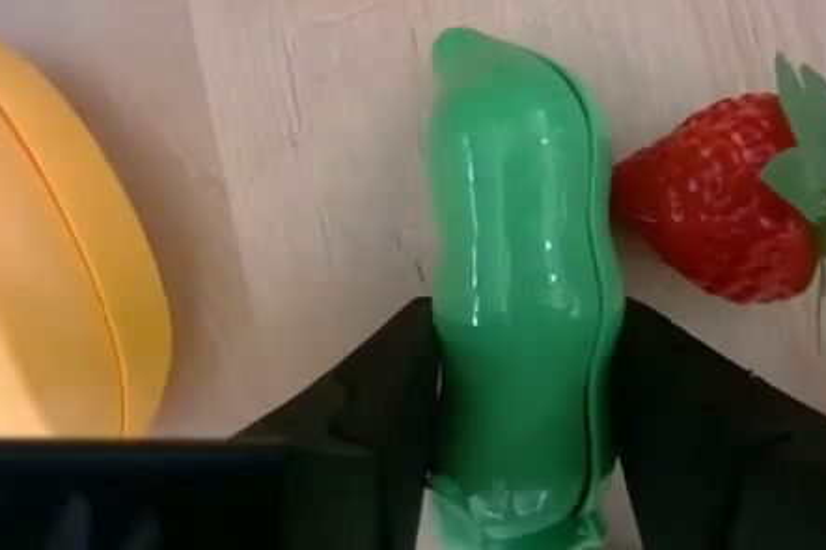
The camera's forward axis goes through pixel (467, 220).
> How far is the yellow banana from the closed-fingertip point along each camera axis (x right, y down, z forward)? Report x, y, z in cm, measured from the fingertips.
(-7.4, -1.7, -2.5)
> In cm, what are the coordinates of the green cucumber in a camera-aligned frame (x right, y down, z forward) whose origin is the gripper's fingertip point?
(-0.3, -1.2, -2.6)
